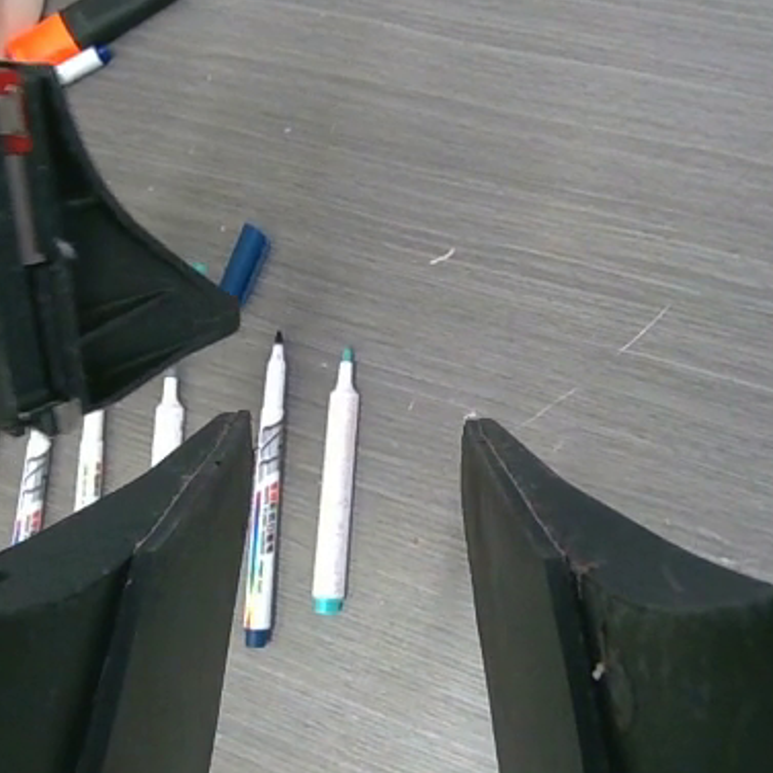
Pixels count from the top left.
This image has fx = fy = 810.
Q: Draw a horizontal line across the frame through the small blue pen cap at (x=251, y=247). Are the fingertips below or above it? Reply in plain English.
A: The fingertips appear below the small blue pen cap at (x=251, y=247) in the frame.
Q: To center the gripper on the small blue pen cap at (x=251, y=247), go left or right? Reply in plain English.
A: That's left.
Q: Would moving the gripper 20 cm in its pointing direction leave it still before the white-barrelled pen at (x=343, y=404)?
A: no
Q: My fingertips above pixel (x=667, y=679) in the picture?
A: Yes.
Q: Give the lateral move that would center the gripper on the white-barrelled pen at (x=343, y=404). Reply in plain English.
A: Something like 0.8 cm left.
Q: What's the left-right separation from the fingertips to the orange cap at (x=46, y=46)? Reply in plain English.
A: 16.4 cm left, roughly.
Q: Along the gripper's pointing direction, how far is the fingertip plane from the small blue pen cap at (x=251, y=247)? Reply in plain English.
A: Roughly 18.8 cm ahead of the tips.
